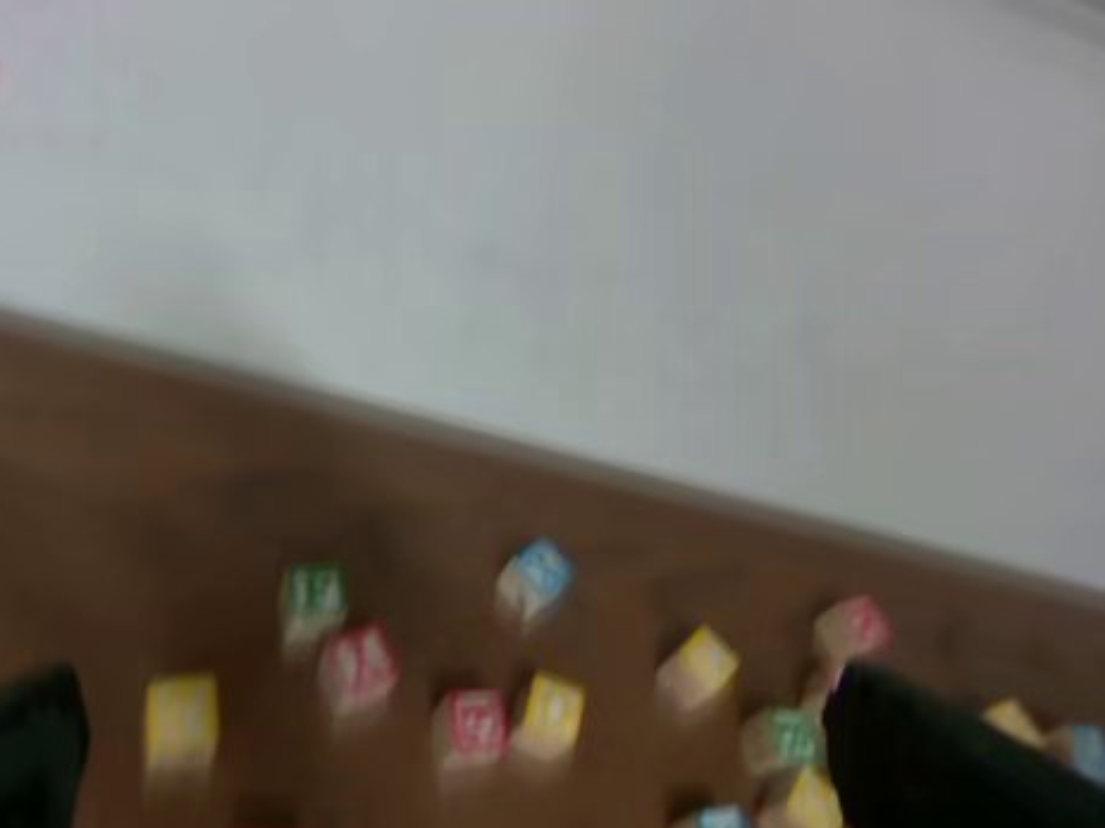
length the wooden cube at (695, 676) please Answer: Approximately 1.8 inches
In the real world, how wide is the block at (552, 705)? Answer: Approximately 1.3 inches
The wooden cube at (695, 676): how wide? Answer: Approximately 1.3 inches
How far is the wooden cube at (695, 676) from me, looking through this camera? Answer: Approximately 17.9 inches
